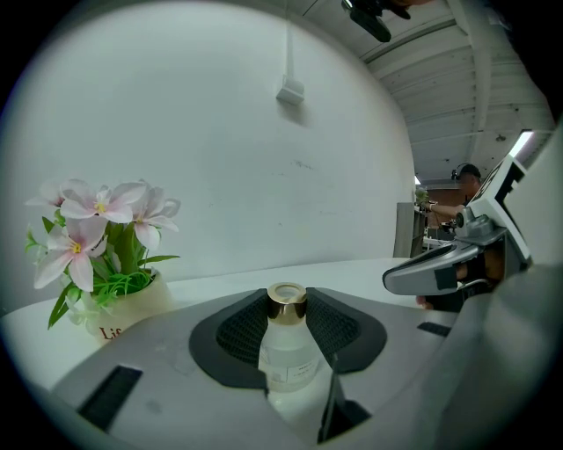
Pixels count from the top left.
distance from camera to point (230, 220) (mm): 299
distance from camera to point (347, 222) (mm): 509
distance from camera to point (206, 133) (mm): 249
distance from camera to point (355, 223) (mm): 539
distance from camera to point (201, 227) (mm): 269
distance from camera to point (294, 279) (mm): 300
